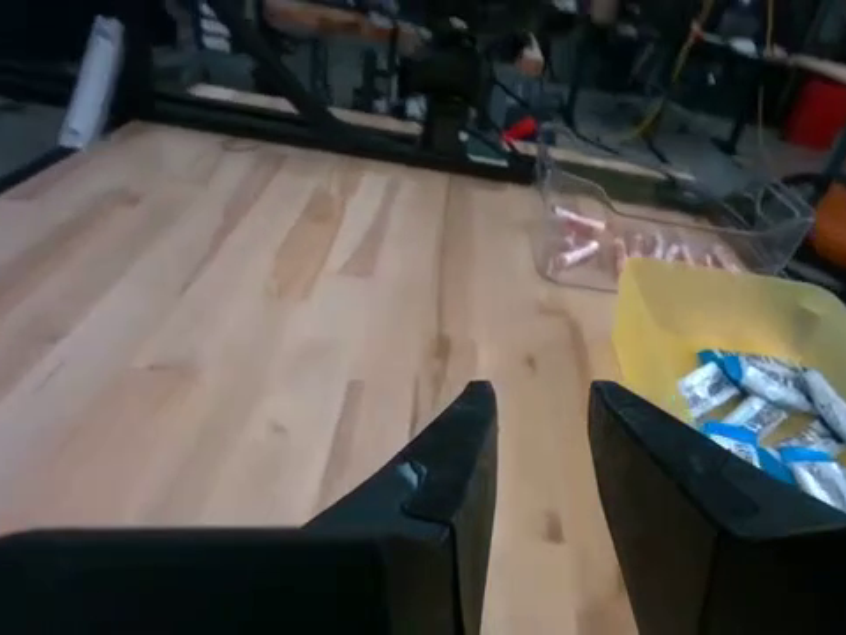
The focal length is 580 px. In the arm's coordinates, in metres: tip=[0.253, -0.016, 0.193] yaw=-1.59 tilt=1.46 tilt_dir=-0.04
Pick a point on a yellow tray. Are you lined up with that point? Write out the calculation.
Yellow tray: pixel (688, 309)
Going straight down, the gripper lands: below the image
Gap right in the image ≈ 0.165 m
Gap up in the image ≈ 0.322 m
Image right, in the arm's axes = (cos(yaw), sin(yaw)) = (cos(-1.59), sin(-1.59)) = (-0.019, -1.000)
Image up, in the arm's axes = (-sin(yaw), cos(yaw)) = (1.000, -0.019)
Move = gap right * image right + gap up * image up = 0.165 * (-0.019, -1.000) + 0.322 * (1.000, -0.019) = (0.319, -0.171) m
Target = tip + move = (0.253, -0.016) + (0.319, -0.171) = (0.572, -0.187) m
Distance to move = sqrt(0.319^2 + (-0.171)^2) = 0.362 m
Lined up (within 0.02 m)? 0.362 >= 0.02, so no
